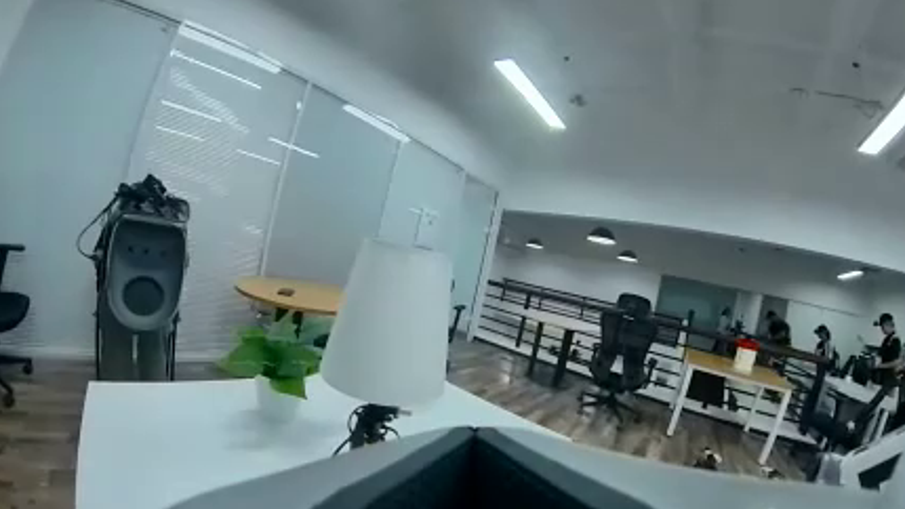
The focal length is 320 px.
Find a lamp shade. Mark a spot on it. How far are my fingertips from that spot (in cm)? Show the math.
Where the fingertips would meet: pixel (489, 416), depth ≈ 11.0 cm
Lamp shade: pixel (388, 339), depth ≈ 32.3 cm
Ahead = object depth - fingertip depth = 32.3 - 11.0 = 21.3 cm
Right of the fingertips ≈ -9.1 cm
Down from the fingertips ≈ 2.0 cm
Total distance = √(ahead² + right² + down²) = √(21.3² + (-9.1)² + 2.0²) = 23.2 cm
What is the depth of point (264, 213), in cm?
213.4
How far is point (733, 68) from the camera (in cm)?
221.9
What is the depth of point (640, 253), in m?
4.52
